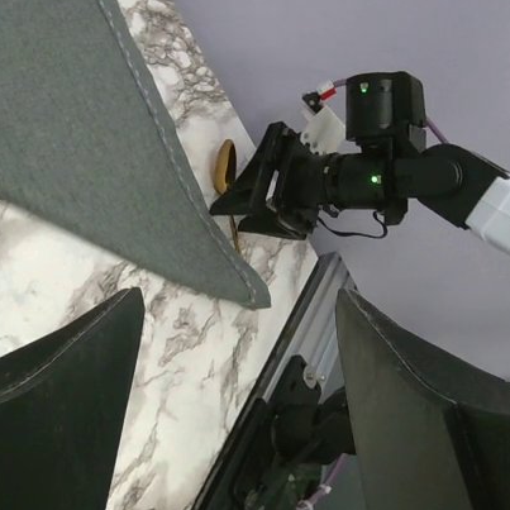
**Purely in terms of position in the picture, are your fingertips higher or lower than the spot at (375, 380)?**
Higher

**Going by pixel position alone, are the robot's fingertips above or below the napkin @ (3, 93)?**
Below

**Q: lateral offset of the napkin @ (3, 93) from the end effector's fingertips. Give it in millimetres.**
201 mm left

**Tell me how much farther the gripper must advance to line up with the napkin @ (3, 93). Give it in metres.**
Roughly 0.264 m

